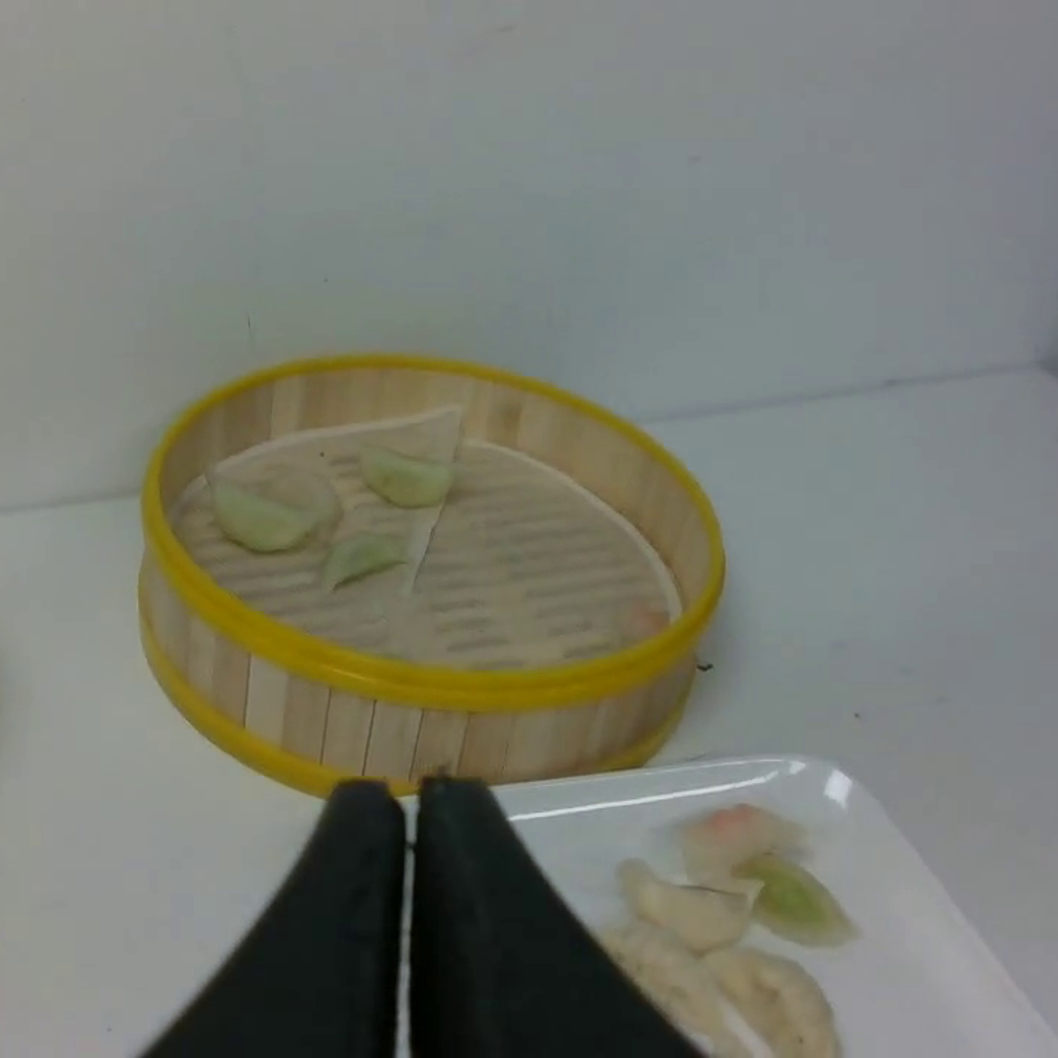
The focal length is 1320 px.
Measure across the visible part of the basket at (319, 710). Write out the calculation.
Actual size ≈ 24.5 cm
Opposite edges: (140, 575), (722, 575)
Apparent size = 722 − 140 = 582 px
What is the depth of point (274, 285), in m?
0.64
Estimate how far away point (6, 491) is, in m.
0.65
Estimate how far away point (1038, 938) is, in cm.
51.3
